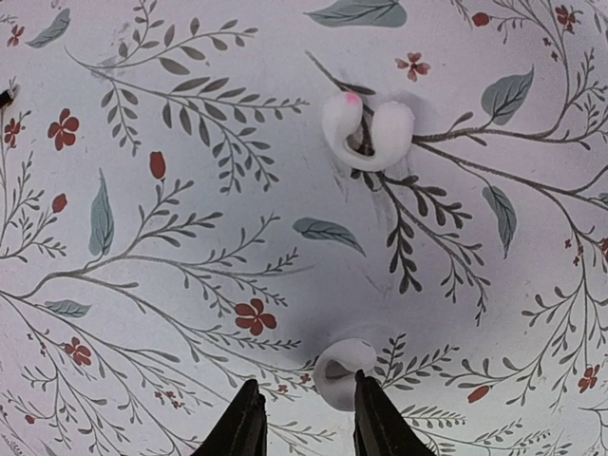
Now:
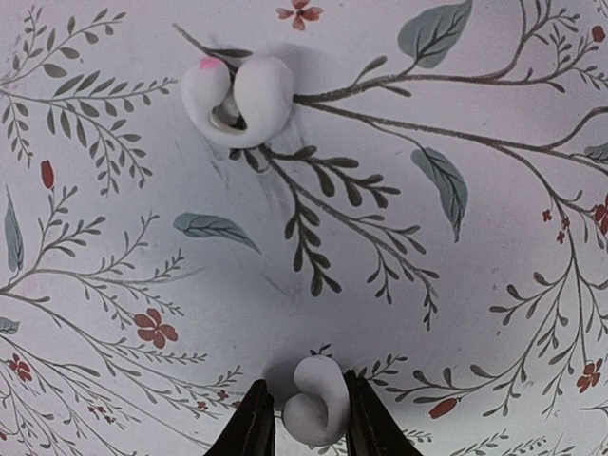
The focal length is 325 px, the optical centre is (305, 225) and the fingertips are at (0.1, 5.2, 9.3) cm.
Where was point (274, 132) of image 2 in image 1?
[395, 162]
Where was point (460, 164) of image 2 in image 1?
[513, 200]
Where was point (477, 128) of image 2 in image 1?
[528, 174]
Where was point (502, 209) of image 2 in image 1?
[538, 236]
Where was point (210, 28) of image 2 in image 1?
[340, 64]
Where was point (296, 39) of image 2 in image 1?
[410, 88]
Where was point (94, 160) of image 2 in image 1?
[217, 159]
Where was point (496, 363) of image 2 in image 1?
[521, 358]
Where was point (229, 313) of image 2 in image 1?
[329, 304]
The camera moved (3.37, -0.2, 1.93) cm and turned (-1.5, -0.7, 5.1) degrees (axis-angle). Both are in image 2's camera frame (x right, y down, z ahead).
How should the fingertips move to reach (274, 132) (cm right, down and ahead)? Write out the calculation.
In image 1: (395, 162)
Lens distortion: small
Corrected for the turn = (395, 162) rotated by (1.5, 0.7, -5.1) degrees = (393, 145)
Shift in x = 393 - 274 = 119 px
Pixels from centre = 393 - 305 = 88 px
Depth = (focal length * move right - pixels from centre * move ahead) / shift = (325 * 3.37 - 88 * 1.93) / 119 = (1095.25 - 169.84) / 119 = 925.41 / 119 = 7.8 cm
Right of the camera = (x - centre x) * depth / focal length = (274 - 305) * 7.8 / 325 = -0.7 cm
Down from the camera = (y - centre y) * depth / focal length = (132 - 225) * 7.8 / 325 = -2.2 cm
Offset = (right, down, depth) - fingertips = (-0.7, -2.2, 7.8) - (0.1, 5.2, 9.3) = (-0.8, -7.4, -1.5) cm
If I closed now, would that point be between the fingertips? no
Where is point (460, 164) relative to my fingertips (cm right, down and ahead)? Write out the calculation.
In image 1: (513, 200)
Lens distortion: too large to triangulate
Depth: about 8.1 cm
Right of the camera: about 4.3 cm
Down from the camera: about -1.7 cm
Offset = (right, down, depth) - fingertips = (4.3, -1.7, 8.1) - (0.1, 5.2, 9.3) = (4.2, -6.9, -1.2) cm
If I closed now, would that point be between the fingertips? no
